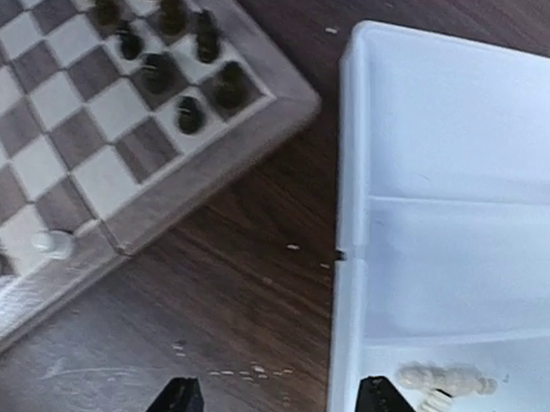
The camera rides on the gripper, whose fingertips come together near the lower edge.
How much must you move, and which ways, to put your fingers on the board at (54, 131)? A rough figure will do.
The fingertips need to go 13 centimeters left, 1 centimeter up and 16 centimeters forward.

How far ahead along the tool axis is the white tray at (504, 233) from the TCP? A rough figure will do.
Looks like 16 centimeters.

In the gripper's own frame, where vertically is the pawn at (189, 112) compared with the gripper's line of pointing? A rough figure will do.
You need 2 centimeters up.

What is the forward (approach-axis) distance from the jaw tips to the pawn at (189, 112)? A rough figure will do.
About 16 centimeters, forward only.

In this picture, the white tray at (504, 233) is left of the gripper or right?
I'm going with right.

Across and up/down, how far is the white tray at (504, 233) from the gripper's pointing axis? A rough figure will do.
To center the white tray at (504, 233) on the tool axis, the gripper moves 15 centimeters right and 6 centimeters down.

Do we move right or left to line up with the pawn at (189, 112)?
Left, no doubt.

